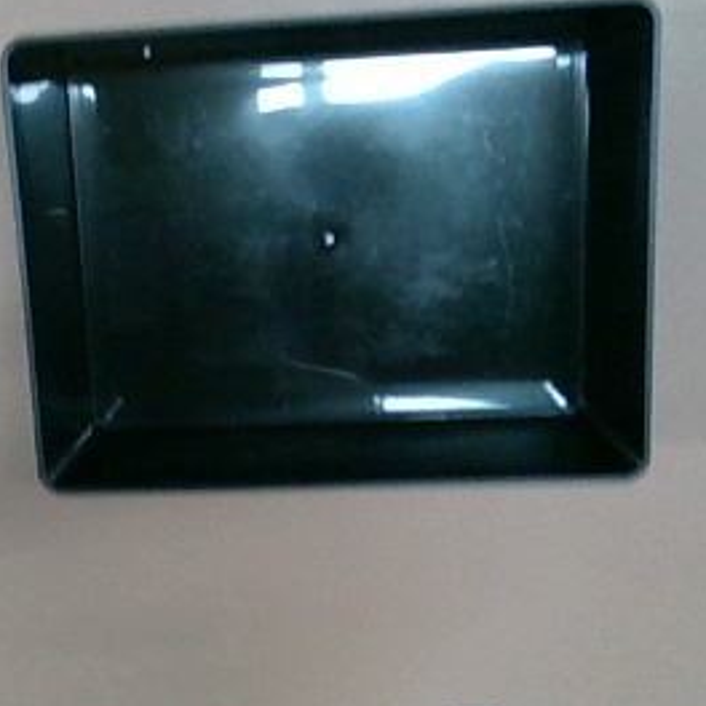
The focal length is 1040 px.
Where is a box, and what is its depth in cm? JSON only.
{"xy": [338, 282], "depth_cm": 63.0}
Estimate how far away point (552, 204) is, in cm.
60.7
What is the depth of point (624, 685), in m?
0.662
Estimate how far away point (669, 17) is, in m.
0.580
